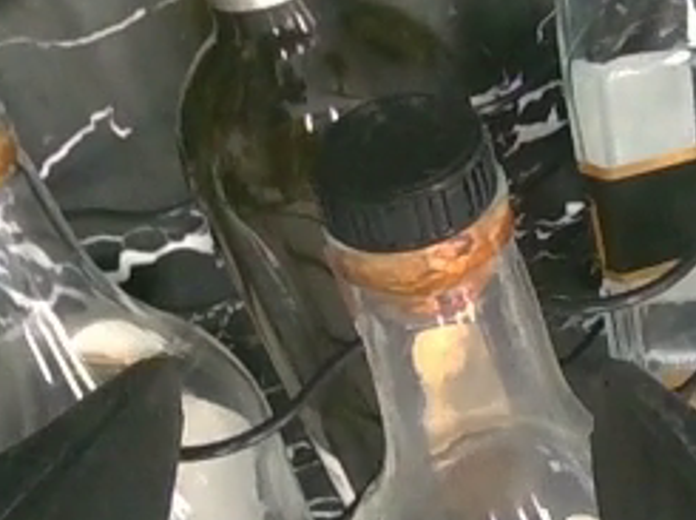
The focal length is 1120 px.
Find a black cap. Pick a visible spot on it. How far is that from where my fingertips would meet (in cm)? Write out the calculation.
Where the fingertips would meet: pixel (379, 370), depth ≈ 14.9 cm
Black cap: pixel (404, 169), depth ≈ 16.4 cm
Ahead = object depth - fingertip depth = 16.4 - 14.9 = 1.5 cm
Right of the fingertips ≈ 0.4 cm
Down from the fingertips ≈ -2.7 cm
Straight-line distance = sqrt(ahead^2 + right^2 + down^2) = sqrt(1.5^2 + 0.4^2 + (-2.7)^2) = 3.1 cm
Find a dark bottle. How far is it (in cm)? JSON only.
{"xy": [305, 46], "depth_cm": 25.5}
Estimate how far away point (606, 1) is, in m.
0.27
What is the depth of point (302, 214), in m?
0.27
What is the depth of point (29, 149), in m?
0.32
